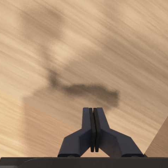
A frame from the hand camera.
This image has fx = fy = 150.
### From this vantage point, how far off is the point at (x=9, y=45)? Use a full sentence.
As far as I can tell, the point at (x=9, y=45) is 16.7 centimetres from the camera.

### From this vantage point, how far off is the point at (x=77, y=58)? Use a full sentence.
As far as I can tell, the point at (x=77, y=58) is 18.6 centimetres from the camera.

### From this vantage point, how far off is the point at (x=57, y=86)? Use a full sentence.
As far as I can tell, the point at (x=57, y=86) is 18.6 centimetres from the camera.

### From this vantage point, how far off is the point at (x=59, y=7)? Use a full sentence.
As far as I can tell, the point at (x=59, y=7) is 17.3 centimetres from the camera.

